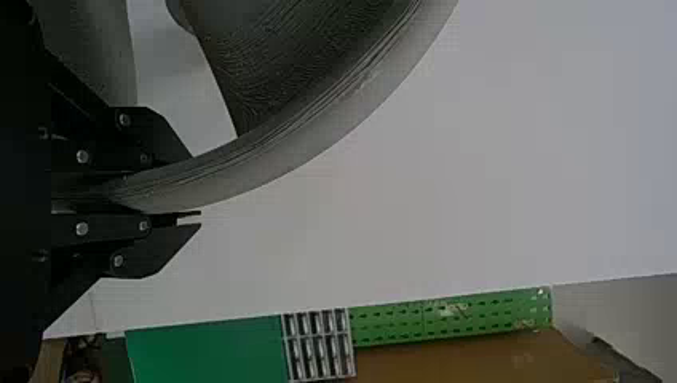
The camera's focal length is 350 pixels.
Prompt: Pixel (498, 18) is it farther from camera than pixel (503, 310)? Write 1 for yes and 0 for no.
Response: 0

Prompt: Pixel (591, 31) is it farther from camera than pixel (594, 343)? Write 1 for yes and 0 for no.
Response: 0

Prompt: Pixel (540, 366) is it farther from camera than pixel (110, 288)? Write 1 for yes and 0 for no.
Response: 1

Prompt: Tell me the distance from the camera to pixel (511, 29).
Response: Approx. 32.1 centimetres.

